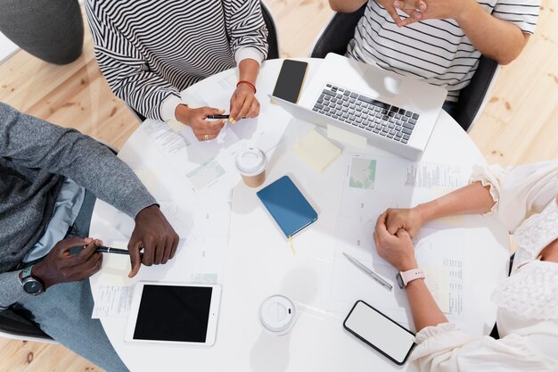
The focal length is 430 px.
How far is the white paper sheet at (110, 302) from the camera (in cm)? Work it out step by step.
Edges: (93, 296), (132, 296)
Physical size ≈ 9.9 cm
Size in the image = 132 - 93 = 39 px
Distance from the camera = focal length * physical size / size in the image = 430 * 9.9 / 39 = 109.2 cm
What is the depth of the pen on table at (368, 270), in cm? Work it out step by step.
Edges: (342, 253), (392, 288)
Physical size ≈ 15.2 cm
Size in the image = sqrt((392 - 342)^2 + (288 - 253)^2) = 61 px
Distance from the camera = focal length * physical size / size in the image = 430 * 15.2 / 61 = 107.1 cm
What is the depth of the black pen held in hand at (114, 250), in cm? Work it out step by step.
Edges: (96, 248), (128, 251)
Physical size ≈ 8.4 cm
Size in the image = sqrt((128 - 96)^2 + (251 - 248)^2) = 32 px
Distance from the camera = focal length * physical size / size in the image = 430 * 8.4 / 32 = 112.9 cm
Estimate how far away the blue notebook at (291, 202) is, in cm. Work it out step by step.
Edges: (271, 182), (304, 229)
Physical size ≈ 15.3 cm
Size in the image = sqrt((304 - 271)^2 + (229 - 182)^2) = 57 px
Distance from the camera = focal length * physical size / size in the image = 430 * 15.3 / 57 = 115.4 cm
